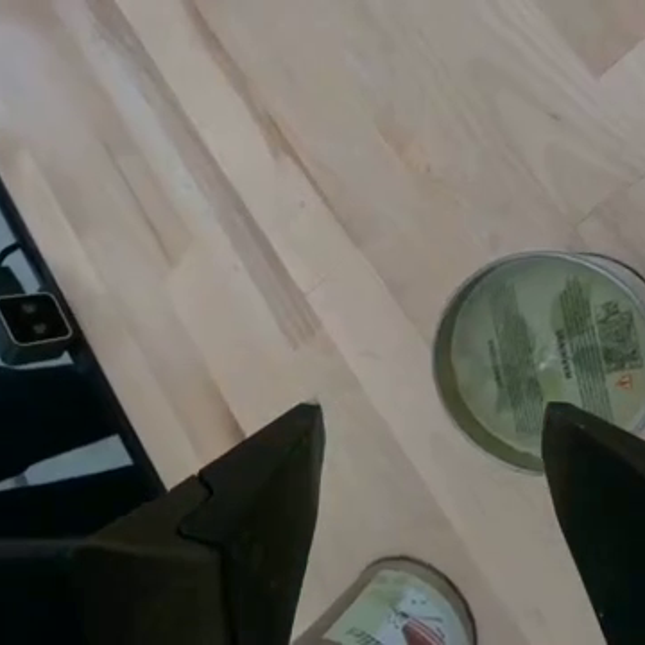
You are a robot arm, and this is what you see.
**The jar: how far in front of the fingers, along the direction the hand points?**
Approximately 0.096m.

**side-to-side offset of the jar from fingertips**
Probably 0.053m right.

